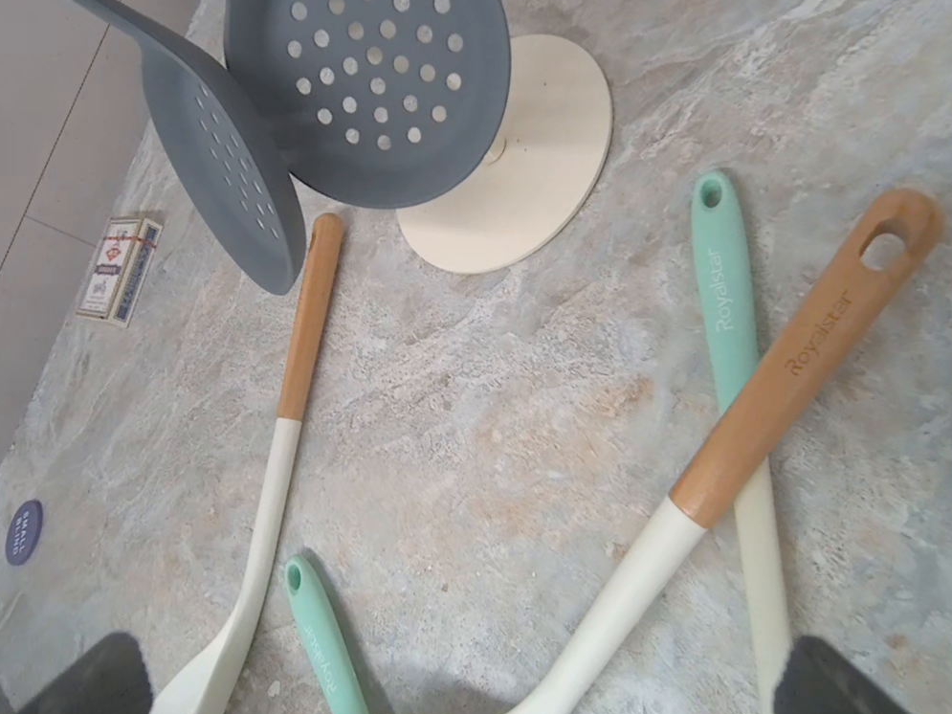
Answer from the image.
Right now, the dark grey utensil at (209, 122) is 19.4 cm from the gripper tips.
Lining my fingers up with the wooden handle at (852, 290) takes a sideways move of 13.0 cm to the right.
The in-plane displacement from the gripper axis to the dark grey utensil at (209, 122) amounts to 9.1 cm to the left and 3.6 cm up.
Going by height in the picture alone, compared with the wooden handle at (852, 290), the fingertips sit lower.
